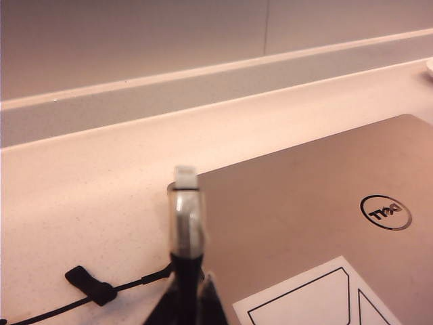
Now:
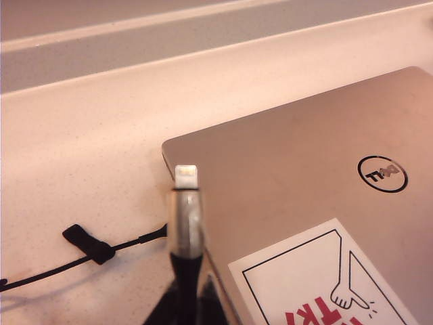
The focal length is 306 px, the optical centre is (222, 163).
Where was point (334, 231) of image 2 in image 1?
[341, 269]
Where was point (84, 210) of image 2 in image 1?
[88, 252]
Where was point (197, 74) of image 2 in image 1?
[202, 125]
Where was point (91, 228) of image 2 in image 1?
[94, 270]
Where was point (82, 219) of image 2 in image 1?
[85, 261]
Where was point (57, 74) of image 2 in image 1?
[71, 126]
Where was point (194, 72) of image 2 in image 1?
[199, 123]
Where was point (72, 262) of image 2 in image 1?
[72, 303]
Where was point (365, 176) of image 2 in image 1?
[368, 214]
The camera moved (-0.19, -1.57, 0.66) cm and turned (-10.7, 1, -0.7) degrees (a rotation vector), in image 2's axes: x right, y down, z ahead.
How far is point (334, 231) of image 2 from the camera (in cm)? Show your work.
In image 1: (341, 269)
Lens distortion: small
Without the rotation = (341, 269) rotated by (10.7, -1, 0.7) degrees = (329, 209)
Parallax in y = 209 − 231 = -22 px
Pixels from centre = 209 − 163 = 46 px
Depth = (focal length × move down − pixels from centre × move ahead) ÷ parallax = (306 × (-1.57) − 46 × 0.66) ÷ (-22) = (-480.42 − 30.36) ÷ (-22) = -510.78 ÷ (-22) = 23.2 cm
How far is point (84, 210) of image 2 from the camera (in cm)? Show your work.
In image 1: (88, 252)
Lens distortion: small
Without the rotation = (88, 252) rotated by (10.7, -1, 0.7) degrees = (86, 191)
Parallax in y = 191 − 210 = -19 px
Pixels from centre = 191 − 163 = 28 px
Depth = (focal length × move down − pixels from centre × move ahead) ÷ parallax = (306 × (-1.57) − 28 × 0.66) ÷ (-19) = (-480.42 − 18.48) ÷ (-19) = -498.9 ÷ (-19) = 26.3 cm
